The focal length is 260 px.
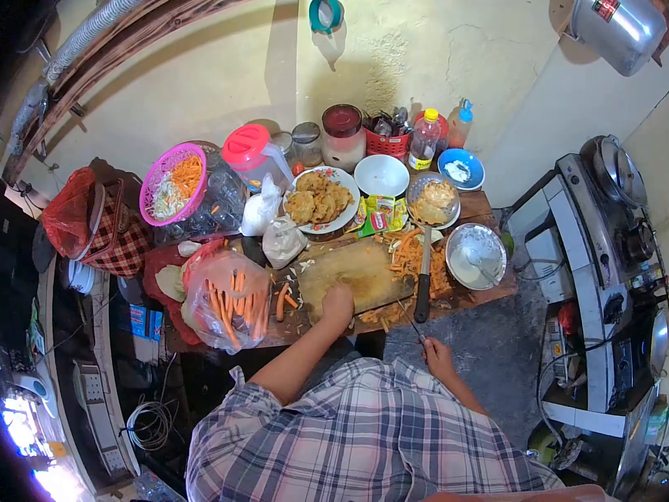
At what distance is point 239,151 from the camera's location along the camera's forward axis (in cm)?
57.8

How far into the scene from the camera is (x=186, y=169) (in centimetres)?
67.3

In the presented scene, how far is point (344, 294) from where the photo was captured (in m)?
0.57

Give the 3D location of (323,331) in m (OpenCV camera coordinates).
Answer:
(-0.025, 0.164, 0.507)

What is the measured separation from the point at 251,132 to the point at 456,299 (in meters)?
0.69

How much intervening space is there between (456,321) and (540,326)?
695mm

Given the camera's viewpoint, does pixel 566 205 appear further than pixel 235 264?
Yes

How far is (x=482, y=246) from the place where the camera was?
2.112 feet

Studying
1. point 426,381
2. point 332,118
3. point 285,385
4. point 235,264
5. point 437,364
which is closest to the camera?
point 426,381

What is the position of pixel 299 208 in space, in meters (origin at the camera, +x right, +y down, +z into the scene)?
(-0.094, -0.112, 0.681)

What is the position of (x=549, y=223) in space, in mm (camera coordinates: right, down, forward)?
(1294, -161, 1159)

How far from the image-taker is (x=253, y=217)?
0.64 m

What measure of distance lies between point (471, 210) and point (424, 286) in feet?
1.18

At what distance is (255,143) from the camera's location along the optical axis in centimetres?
57.1

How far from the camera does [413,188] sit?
0.69m

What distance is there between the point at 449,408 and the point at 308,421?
0.16m

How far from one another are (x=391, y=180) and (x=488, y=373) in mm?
1371

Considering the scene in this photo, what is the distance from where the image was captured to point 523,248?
1.46 metres

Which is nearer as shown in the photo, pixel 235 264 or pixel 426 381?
pixel 426 381

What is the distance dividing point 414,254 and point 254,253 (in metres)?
0.43

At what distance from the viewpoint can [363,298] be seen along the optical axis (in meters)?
0.64

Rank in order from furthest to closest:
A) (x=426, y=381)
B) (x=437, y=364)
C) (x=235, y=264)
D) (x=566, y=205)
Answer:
(x=566, y=205) > (x=235, y=264) > (x=437, y=364) > (x=426, y=381)

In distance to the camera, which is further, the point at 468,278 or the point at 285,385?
the point at 468,278
